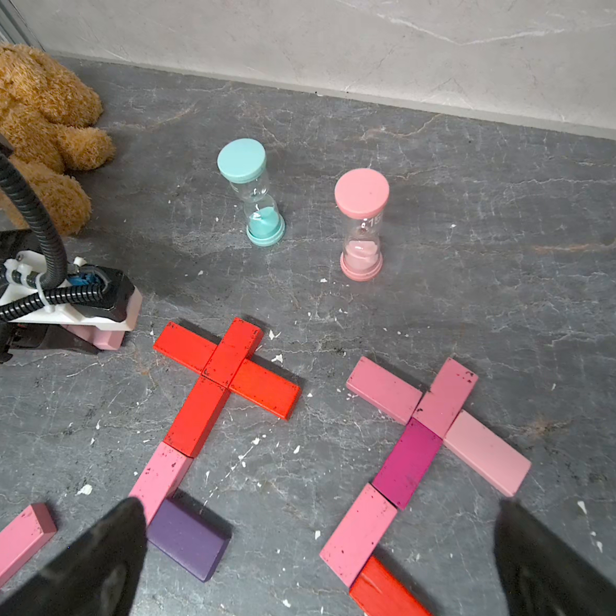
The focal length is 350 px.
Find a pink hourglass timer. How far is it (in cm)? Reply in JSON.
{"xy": [362, 186], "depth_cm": 28.5}
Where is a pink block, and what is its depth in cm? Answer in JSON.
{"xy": [2, 557], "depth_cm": 28.2}
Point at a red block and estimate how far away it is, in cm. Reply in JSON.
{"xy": [191, 428], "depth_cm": 30.4}
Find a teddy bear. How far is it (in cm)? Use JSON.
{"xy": [30, 97], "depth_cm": 45.0}
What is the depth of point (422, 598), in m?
0.252
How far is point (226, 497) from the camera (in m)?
0.292
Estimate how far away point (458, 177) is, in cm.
40.5
